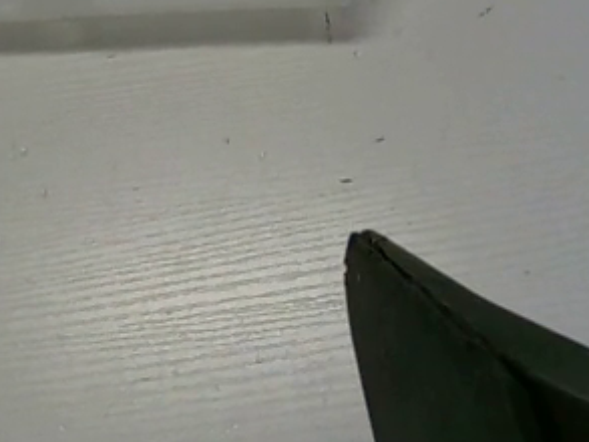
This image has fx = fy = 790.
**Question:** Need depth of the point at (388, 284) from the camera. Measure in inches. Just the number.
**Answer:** 5.0

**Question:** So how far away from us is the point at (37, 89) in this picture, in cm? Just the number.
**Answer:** 34.3

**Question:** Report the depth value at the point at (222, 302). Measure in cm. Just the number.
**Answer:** 31.2

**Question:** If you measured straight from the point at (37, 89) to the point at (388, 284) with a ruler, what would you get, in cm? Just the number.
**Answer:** 26.1

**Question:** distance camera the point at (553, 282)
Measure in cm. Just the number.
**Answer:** 30.6

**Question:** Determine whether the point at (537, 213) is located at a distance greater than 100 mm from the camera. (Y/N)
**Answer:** Y

